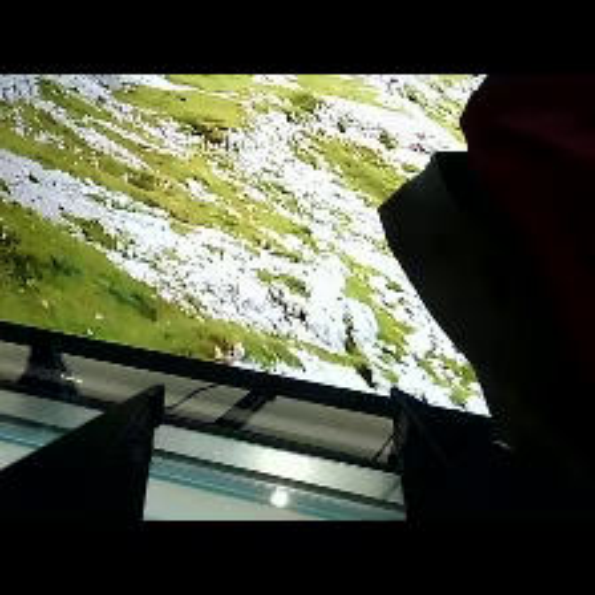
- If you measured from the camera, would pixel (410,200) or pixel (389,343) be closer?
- pixel (410,200)
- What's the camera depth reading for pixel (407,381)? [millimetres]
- 511 millimetres
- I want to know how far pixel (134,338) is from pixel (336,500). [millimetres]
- 234 millimetres
